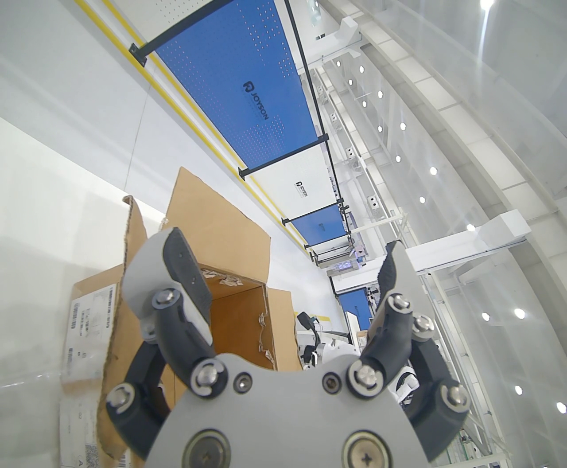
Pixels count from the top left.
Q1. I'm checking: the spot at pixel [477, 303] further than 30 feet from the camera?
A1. nope

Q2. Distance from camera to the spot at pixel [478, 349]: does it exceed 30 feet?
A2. nope

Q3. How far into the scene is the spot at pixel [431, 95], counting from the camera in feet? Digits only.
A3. 18.7

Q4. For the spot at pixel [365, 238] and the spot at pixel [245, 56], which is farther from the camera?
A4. spot at pixel [365, 238]

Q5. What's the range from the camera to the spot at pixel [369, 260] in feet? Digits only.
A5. 23.4

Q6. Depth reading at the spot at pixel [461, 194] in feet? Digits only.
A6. 18.5

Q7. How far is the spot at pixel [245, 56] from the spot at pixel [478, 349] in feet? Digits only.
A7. 28.1

